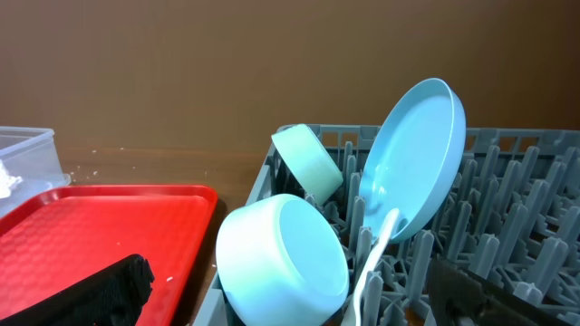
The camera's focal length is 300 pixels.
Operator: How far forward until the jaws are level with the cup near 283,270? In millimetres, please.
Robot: 74mm
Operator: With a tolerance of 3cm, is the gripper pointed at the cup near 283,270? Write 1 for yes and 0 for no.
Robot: 0
